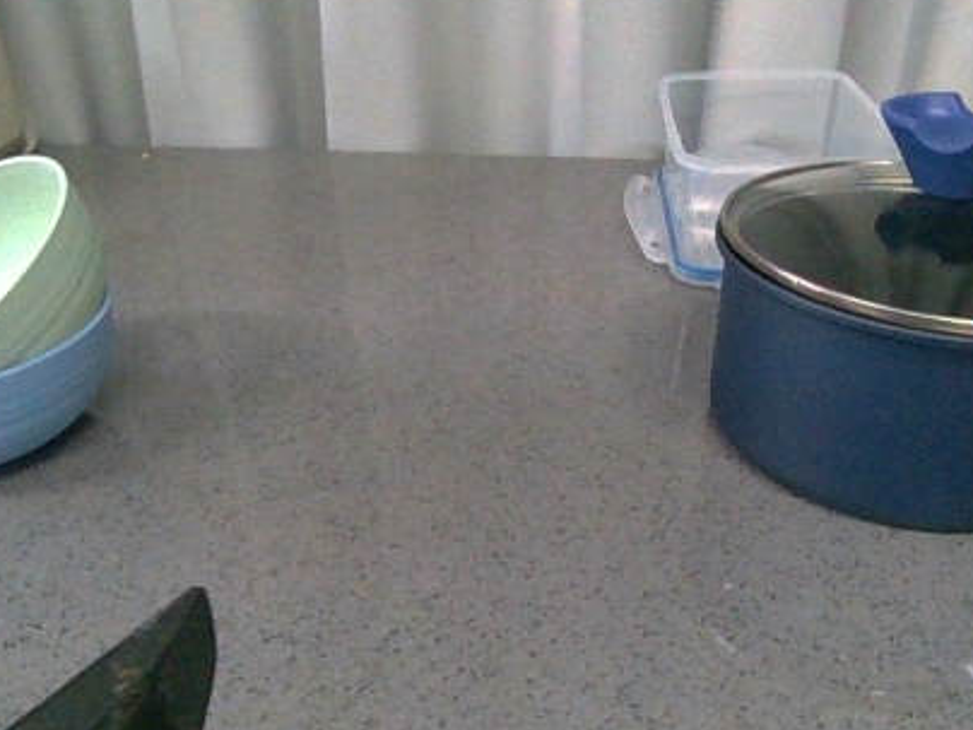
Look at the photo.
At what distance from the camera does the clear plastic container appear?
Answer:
73.3 centimetres
